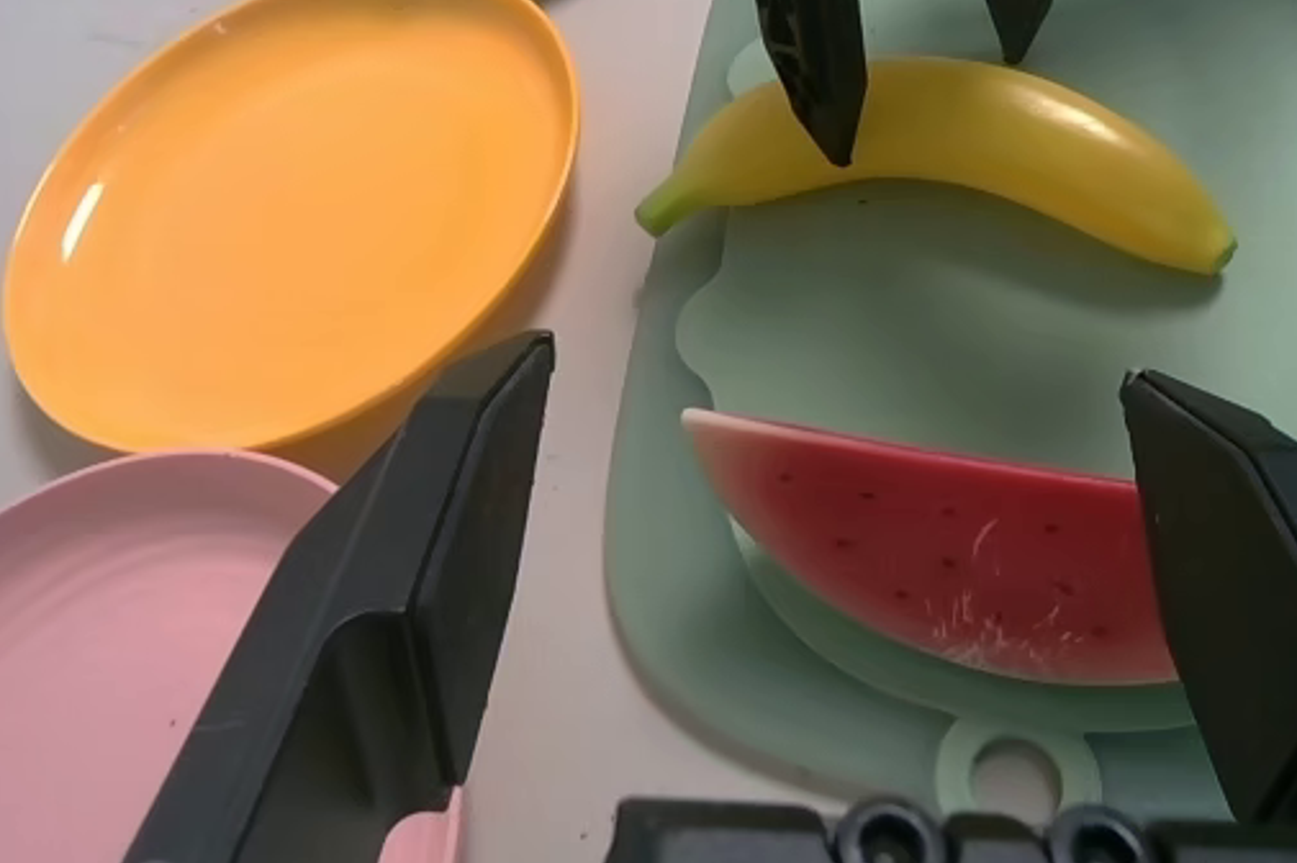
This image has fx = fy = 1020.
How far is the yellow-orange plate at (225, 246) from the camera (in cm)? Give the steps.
Real size ≈ 20.3 cm
Edge pixels: (14, 356), (570, 67)
Apparent size = √((570 − 14)² + (356 − 67)²) = 627 px
Depth = focal length × real size / apparent size = 1020 × 20.3 / 627 = 33.0 cm
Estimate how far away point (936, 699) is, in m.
0.213
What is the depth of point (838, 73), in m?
0.258
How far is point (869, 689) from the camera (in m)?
0.223
